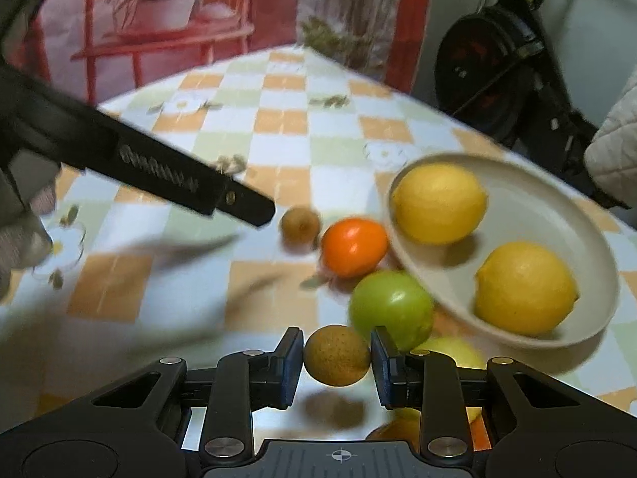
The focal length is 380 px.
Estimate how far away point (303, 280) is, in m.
0.240
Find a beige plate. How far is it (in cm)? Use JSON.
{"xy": [547, 208], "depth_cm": 30.5}
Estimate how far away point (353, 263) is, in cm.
22.6
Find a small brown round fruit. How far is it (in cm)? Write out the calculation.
Location: (336, 355)
Endpoints: (337, 324), (337, 386)
Size in pixels = 386 − 324 = 62 px
True size ≈ 2.3 cm
Depth = focal length × true size ÷ size in pixels = 380 × 2.3 ÷ 62 = 14.1 cm
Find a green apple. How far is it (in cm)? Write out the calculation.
Location: (391, 309)
Endpoints: (352, 294), (433, 323)
Size in pixels = √((433 − 352)² + (323 − 294)²) = 86 px
True size ≈ 4.5 cm
Depth = focal length × true size ÷ size in pixels = 380 × 4.5 ÷ 86 = 19.9 cm
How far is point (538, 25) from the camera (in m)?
0.845
